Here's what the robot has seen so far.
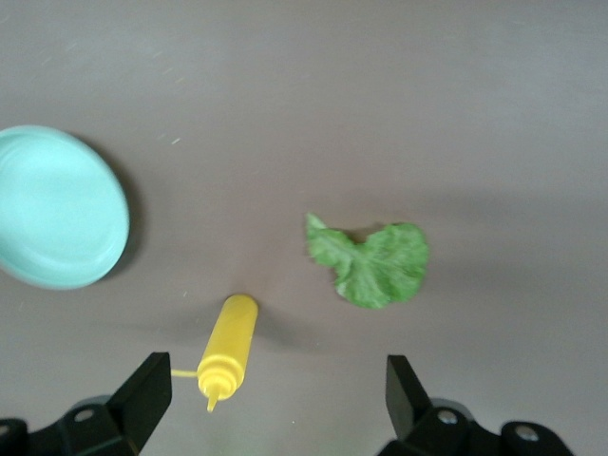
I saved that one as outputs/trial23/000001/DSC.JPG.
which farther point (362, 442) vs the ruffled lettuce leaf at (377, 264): point (362, 442)
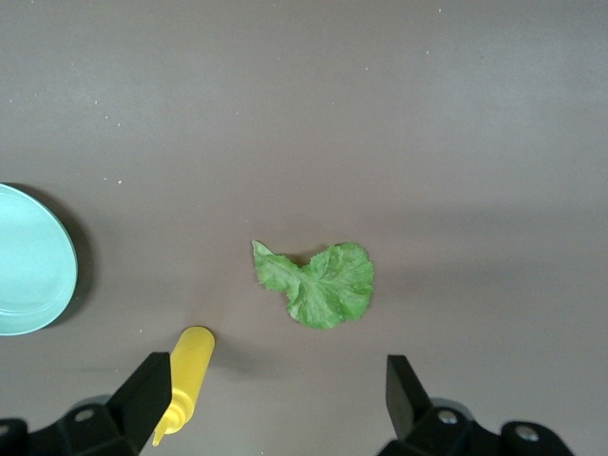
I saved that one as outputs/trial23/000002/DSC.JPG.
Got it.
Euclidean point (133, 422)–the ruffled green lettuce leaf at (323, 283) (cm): 36.6
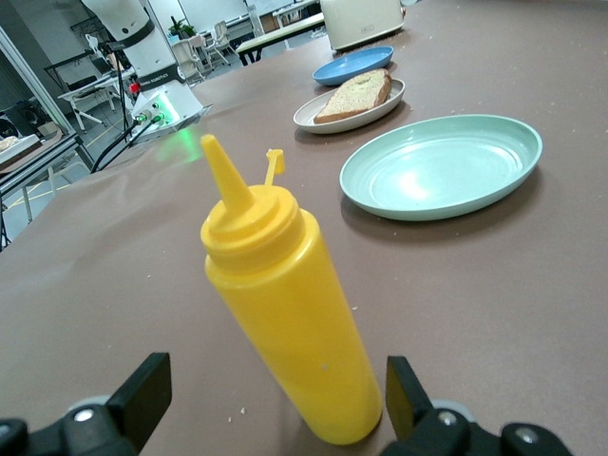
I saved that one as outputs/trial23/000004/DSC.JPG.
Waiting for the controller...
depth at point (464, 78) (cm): 62.4
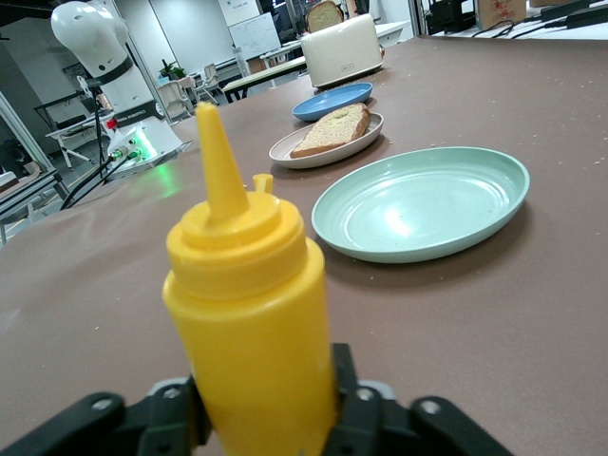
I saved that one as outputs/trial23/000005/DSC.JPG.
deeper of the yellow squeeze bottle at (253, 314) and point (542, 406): point (542, 406)
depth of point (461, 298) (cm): 25.4
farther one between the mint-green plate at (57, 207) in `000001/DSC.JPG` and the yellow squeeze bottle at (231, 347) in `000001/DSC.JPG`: mint-green plate
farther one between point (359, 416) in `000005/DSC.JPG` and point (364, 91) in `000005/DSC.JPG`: point (364, 91) in `000005/DSC.JPG`
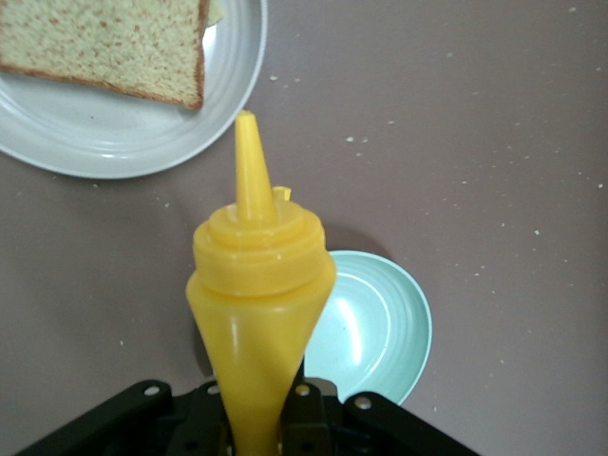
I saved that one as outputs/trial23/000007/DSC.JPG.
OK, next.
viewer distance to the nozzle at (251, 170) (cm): 9.8
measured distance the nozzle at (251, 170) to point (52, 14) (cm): 20.3
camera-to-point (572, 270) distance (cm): 41.4
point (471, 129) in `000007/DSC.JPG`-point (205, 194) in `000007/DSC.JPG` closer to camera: point (205, 194) in `000007/DSC.JPG`
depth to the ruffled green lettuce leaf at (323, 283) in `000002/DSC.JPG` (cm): 47.5
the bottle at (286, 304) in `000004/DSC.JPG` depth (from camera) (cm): 13.6
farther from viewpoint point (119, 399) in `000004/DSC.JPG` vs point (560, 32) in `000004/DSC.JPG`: point (560, 32) in `000004/DSC.JPG`
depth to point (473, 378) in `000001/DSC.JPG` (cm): 52.5
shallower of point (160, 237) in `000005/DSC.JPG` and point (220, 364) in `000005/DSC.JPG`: point (220, 364) in `000005/DSC.JPG`
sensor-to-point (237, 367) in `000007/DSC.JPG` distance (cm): 10.4
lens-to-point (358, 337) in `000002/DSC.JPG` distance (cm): 51.1
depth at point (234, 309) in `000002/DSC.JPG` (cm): 49.7
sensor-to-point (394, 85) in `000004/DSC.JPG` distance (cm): 64.4
